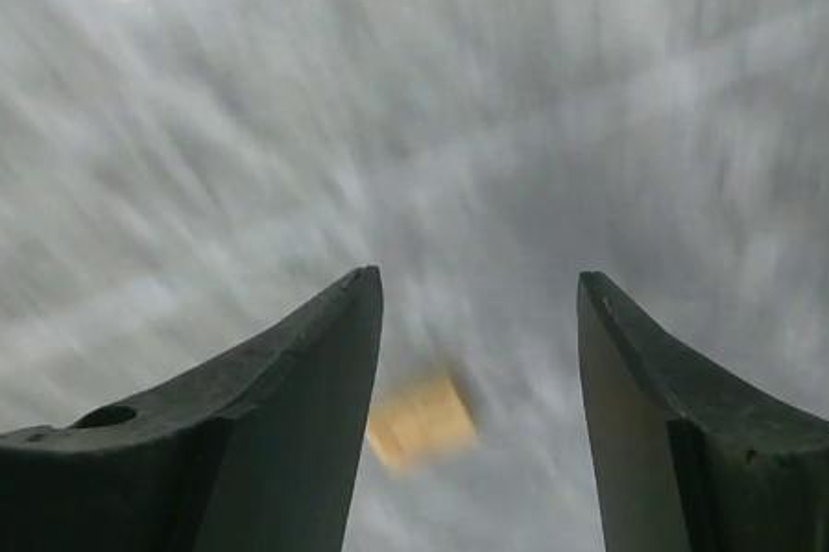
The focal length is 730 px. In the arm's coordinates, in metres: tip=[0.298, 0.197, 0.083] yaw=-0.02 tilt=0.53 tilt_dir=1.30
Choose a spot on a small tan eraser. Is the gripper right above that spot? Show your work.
Small tan eraser: at (420, 425)
Going straight down, the gripper lands at: (452, 174)
Gap right in the image ≈ -0.013 m
Gap up in the image ≈ -0.080 m
Image right, in the arm's axes = (cos(yaw), sin(yaw)) = (cos(-0.02), sin(-0.02)) = (1.000, -0.020)
Image up, in the arm's axes = (-sin(yaw), cos(yaw)) = (0.020, 1.000)
Move = gap right · image right + gap up · image up = -0.013 · (1.000, -0.020) + (-0.080) · (0.020, 1.000) = (-0.015, -0.080) m
Target = tip + move = (0.298, 0.197) + (-0.015, -0.080) = (0.283, 0.117) m
Distance to move = √((-0.015)² + (-0.080)²) = 0.081 m
Lined up (within 0.02 m)? 0.081 ≥ 0.02, so no
